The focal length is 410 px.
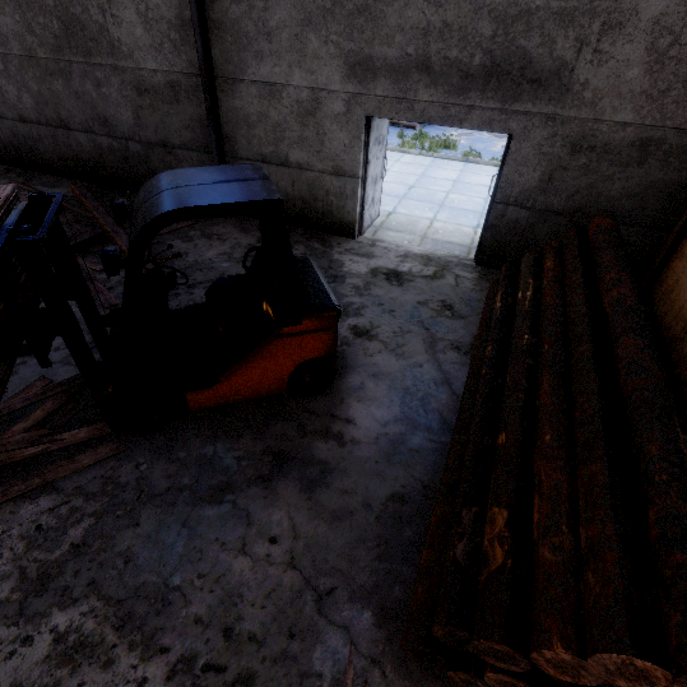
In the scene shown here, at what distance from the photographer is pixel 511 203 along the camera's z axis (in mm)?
6920

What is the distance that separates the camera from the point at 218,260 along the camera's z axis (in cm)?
745

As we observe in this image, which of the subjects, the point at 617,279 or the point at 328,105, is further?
the point at 328,105

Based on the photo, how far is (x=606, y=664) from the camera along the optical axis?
190 centimetres

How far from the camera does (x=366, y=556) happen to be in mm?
3507

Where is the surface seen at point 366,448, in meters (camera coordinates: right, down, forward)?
(0.25, 1.15, 4.40)

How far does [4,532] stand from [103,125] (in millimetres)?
8701

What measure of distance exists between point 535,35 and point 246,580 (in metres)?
7.33

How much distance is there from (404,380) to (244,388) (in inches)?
80.4

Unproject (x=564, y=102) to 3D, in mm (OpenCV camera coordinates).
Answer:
(3102, -3378, 5936)

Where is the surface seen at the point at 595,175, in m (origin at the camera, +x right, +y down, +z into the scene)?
(3.78, -2.51, 6.28)

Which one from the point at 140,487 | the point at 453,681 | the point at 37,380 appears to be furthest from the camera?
the point at 37,380

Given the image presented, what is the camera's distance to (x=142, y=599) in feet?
10.3

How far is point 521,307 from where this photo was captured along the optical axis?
5.12 m

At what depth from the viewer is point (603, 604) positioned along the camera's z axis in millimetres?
2004

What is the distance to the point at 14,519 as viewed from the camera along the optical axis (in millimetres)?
3599

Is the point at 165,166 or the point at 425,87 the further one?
the point at 165,166

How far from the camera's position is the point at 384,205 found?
33.2 ft

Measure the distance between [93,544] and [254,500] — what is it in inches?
55.2

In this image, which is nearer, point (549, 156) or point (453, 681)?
point (453, 681)

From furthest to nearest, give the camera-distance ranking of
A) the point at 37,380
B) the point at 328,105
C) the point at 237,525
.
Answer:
the point at 328,105 > the point at 37,380 > the point at 237,525

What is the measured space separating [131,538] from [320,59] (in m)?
7.21

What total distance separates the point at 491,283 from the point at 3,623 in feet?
23.0
